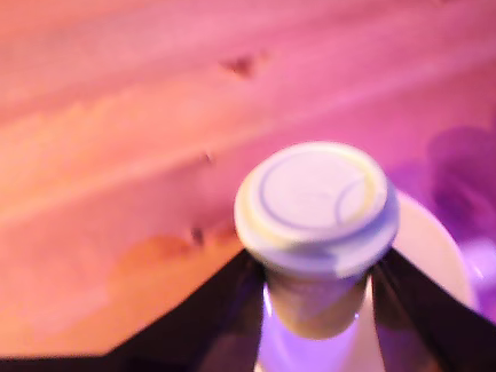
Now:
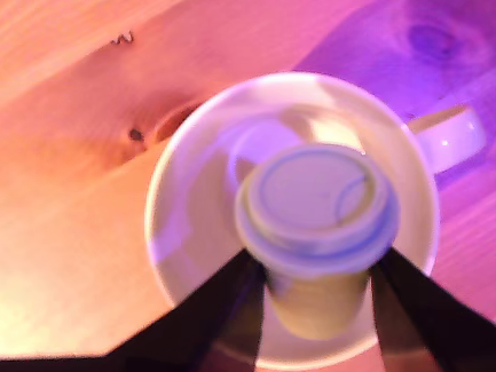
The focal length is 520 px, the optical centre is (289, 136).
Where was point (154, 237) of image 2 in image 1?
hidden
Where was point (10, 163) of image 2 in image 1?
[84, 243]
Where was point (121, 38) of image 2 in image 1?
[205, 157]
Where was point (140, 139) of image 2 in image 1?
[199, 236]
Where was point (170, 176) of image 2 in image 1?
hidden
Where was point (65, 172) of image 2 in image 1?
[130, 259]
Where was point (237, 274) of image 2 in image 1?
on the gripper
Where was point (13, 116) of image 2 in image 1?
[98, 203]
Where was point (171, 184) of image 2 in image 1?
hidden
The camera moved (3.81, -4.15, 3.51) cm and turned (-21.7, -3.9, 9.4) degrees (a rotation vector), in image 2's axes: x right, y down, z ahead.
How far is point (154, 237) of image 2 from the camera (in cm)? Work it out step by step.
In image 1: hidden, so can't triangulate
Estimated depth ~ 13.9 cm
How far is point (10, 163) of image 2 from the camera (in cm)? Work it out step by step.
In image 1: (84, 243)
Lens distortion: small
Corrected for the turn = (84, 243) rotated by (21.7, 3.9, -9.4) degrees = (130, 72)
Disparity in x = 130 - 10 = 120 px
Pixels from centre = 130 - 289 = -159 px
Depth = (focal length * move right - pixels from centre * move ahead) / disparity = (520 * 3.81 - (-159) * 3.51) / 120 = (1981.2 - (-558.09)) / 120 = 2539.29 / 120 = 21.2 cm
